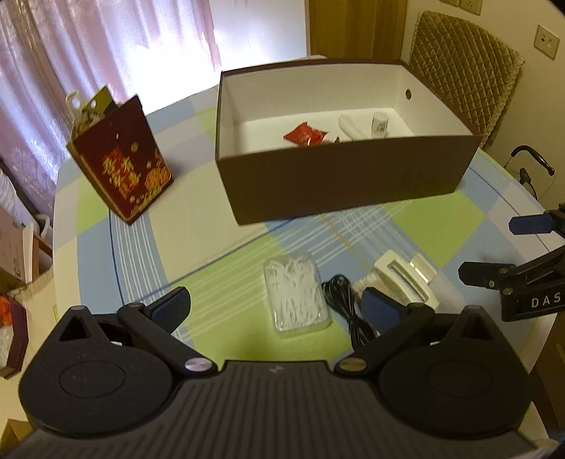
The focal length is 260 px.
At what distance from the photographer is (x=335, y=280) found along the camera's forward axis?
0.268 meters

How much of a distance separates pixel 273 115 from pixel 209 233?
27.2 cm

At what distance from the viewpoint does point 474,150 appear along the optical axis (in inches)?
10.68

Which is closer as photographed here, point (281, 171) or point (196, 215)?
point (281, 171)

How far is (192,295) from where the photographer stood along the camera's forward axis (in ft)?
0.971

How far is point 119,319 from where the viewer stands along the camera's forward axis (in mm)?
81

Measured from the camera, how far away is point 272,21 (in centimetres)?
70.9

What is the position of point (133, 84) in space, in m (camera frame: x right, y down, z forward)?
(-0.769, -0.760, 1.119)

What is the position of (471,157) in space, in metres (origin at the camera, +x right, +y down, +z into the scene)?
(0.273, -0.095, 0.283)

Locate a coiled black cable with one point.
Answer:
[344, 300]

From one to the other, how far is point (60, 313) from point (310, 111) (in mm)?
565

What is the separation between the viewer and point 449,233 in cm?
31.0

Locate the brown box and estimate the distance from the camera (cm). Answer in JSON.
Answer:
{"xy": [339, 187], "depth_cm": 30.7}

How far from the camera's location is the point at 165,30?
3.227 ft

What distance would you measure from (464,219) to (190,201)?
0.414m

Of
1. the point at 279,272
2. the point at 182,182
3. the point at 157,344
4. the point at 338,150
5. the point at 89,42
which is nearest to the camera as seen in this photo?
the point at 157,344

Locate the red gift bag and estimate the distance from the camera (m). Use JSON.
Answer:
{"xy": [122, 159], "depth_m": 0.292}

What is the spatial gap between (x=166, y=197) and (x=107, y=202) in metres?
0.097

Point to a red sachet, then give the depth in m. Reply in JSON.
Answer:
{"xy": [304, 134], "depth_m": 0.404}

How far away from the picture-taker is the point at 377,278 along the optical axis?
9.90 inches

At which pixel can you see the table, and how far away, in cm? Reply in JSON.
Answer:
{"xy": [441, 226], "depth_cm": 31.8}

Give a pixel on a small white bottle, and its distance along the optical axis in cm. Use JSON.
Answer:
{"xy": [380, 124], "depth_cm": 39.3}

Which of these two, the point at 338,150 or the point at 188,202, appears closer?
the point at 338,150
